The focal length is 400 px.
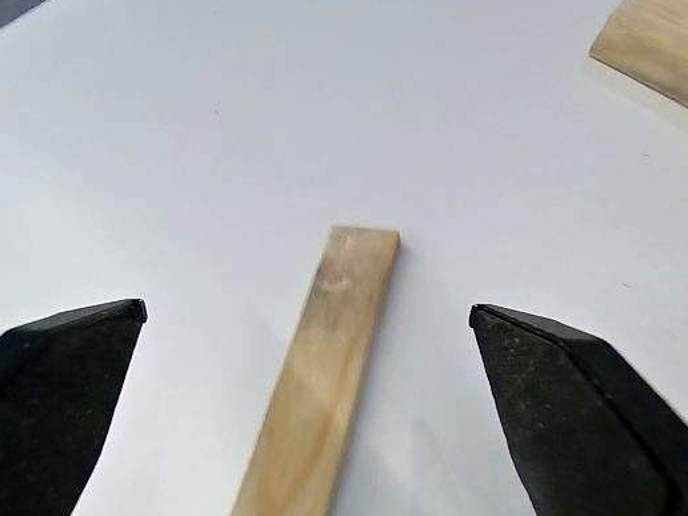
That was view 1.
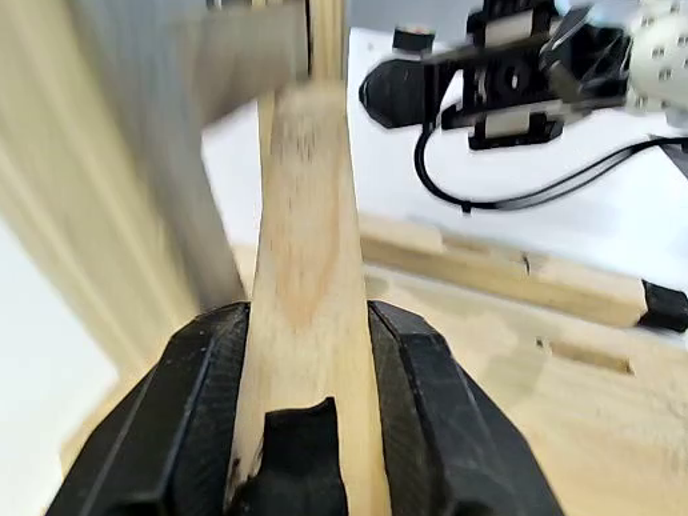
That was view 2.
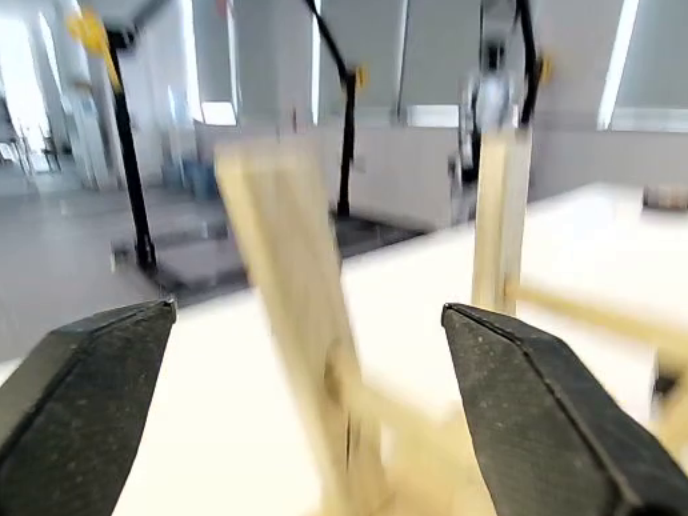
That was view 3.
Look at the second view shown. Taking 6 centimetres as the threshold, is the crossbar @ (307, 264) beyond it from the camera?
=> yes
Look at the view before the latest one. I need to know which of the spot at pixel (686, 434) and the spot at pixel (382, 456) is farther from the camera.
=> the spot at pixel (686, 434)
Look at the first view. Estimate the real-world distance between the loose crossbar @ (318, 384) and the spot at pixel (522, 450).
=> 5.9 centimetres
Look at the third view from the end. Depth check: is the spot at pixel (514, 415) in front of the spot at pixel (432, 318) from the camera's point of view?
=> yes
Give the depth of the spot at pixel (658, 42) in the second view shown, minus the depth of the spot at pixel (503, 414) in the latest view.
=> 15.8 centimetres
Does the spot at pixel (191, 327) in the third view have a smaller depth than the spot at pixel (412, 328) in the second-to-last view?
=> no
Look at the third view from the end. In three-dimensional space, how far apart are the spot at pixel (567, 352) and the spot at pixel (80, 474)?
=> 8.7 centimetres
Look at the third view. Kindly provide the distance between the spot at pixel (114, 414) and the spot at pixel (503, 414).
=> 6.9 centimetres
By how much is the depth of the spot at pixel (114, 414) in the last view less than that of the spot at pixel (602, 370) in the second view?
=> 14.0 centimetres
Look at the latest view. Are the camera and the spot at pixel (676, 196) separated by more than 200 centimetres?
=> no
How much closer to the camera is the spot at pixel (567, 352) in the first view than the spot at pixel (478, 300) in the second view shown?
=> 18.1 centimetres
